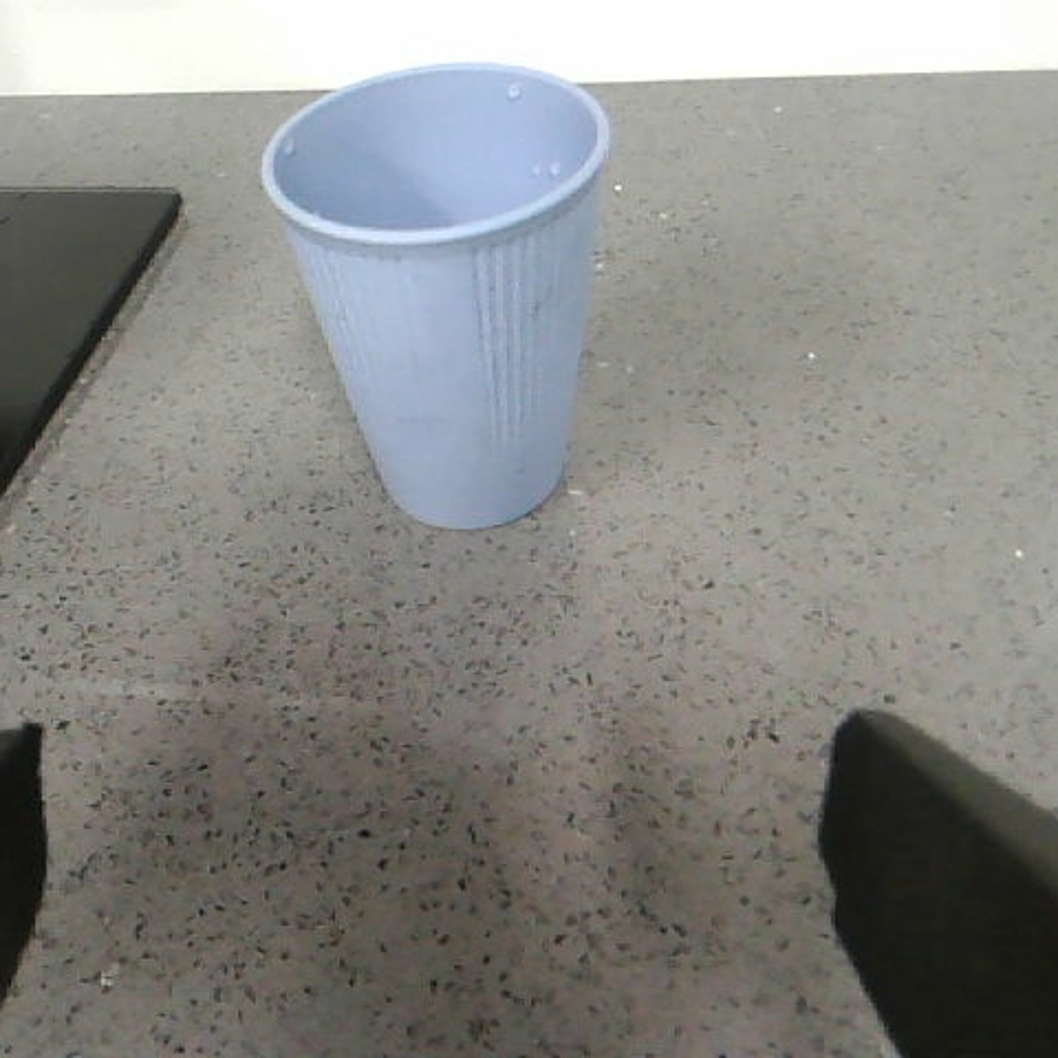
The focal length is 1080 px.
**Question:** What distance separates the cup from the camera? Use a full sentence.
**Answer:** By my estimate, the cup is 244 mm from the camera.

**Question:** Could you tell me the width of the cup? Tell me briefly.
**Answer:** The breadth of the cup is about 71 mm.

**Question:** Please estimate the real-world length of the cup, taking its longest visible dimension. Use a full sentence.
**Answer:** Based on the photo, the length of the cup is estimated at 117 mm.

